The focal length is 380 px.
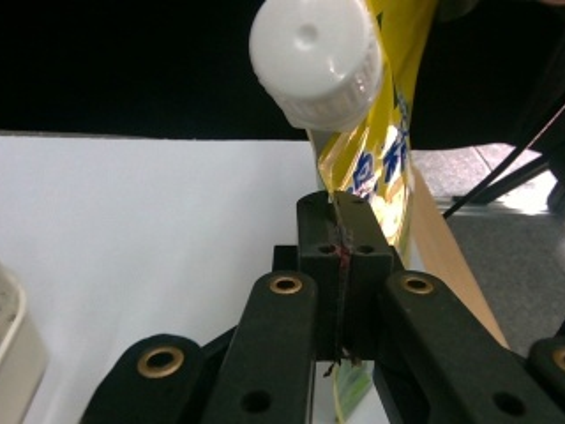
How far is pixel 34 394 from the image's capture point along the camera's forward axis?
0.195 m

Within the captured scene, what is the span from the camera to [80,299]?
9.47 inches

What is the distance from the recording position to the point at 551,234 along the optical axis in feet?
4.194

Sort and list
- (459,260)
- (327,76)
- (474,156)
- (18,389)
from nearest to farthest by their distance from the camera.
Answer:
(327,76)
(18,389)
(459,260)
(474,156)

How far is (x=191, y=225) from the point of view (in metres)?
0.294

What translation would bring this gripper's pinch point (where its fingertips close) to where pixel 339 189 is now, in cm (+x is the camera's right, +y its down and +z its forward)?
(0.7, -1.5, 1.8)

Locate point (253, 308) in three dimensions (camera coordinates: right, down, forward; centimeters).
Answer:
(-0.5, 1.7, 6.8)

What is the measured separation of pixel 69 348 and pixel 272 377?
208 mm

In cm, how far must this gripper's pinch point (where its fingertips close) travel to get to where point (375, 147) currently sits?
5.1

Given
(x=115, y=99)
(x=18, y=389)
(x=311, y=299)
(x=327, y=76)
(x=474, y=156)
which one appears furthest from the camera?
(x=474, y=156)

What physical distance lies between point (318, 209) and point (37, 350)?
6.73 inches

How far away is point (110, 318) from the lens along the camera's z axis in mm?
231

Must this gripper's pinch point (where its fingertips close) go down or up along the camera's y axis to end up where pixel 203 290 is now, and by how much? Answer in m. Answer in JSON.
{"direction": "down", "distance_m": 0.043}

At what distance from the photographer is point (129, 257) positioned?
26.8 cm

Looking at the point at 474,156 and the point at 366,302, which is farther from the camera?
the point at 474,156

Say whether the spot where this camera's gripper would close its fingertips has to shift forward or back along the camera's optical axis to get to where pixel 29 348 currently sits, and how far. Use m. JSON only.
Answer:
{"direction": "forward", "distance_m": 0.070}

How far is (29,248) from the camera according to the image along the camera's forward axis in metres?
0.271

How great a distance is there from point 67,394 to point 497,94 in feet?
4.453

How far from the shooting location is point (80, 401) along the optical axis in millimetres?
195

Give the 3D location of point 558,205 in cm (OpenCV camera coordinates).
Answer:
(97.5, -2.2, 131.4)

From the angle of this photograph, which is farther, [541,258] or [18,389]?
[541,258]

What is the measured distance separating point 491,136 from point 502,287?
20.83 inches

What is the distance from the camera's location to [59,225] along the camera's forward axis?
0.289 metres

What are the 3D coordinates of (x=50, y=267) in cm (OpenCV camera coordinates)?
(-15.5, 3.7, 25.9)

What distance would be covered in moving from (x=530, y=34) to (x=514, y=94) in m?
0.188

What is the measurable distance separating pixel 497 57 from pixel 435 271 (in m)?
1.099

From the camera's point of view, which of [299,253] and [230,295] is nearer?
[299,253]
